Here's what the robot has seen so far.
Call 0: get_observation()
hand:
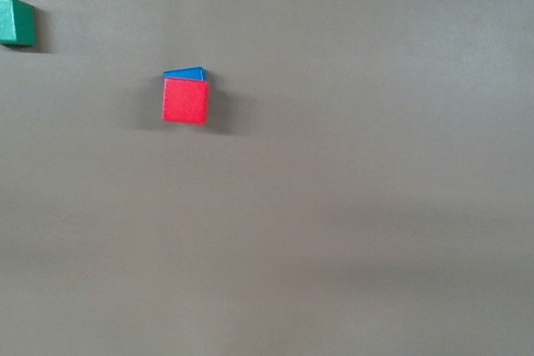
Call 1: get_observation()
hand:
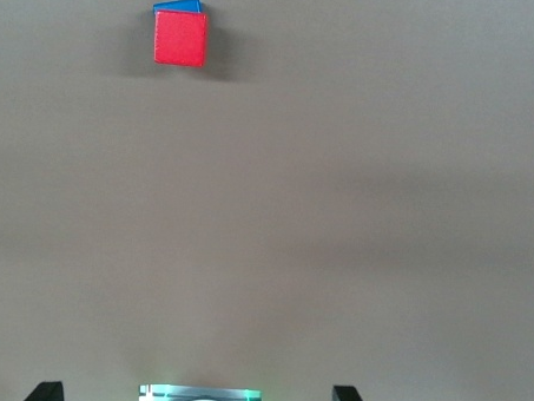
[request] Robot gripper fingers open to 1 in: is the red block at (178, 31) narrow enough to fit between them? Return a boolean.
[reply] False
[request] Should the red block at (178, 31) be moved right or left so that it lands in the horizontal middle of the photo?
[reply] Right
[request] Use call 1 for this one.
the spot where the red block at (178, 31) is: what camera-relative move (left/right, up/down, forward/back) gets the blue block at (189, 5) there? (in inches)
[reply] Left 0.3 in / down 1.6 in / back 1.2 in
